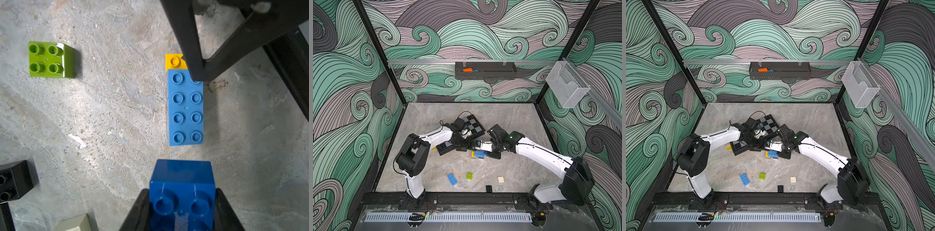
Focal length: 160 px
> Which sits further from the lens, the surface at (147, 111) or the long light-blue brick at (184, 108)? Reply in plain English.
I think the surface at (147, 111).
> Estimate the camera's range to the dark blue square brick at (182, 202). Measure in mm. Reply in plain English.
It's about 79 mm away.
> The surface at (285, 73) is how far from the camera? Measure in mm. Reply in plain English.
189 mm or so.
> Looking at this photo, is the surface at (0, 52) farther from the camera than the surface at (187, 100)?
yes
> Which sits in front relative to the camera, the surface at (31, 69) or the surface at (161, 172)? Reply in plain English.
the surface at (161, 172)
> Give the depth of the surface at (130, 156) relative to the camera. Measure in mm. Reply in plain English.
Estimated at 211 mm.
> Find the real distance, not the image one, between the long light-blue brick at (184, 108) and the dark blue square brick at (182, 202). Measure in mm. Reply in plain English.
Somewhere around 76 mm.
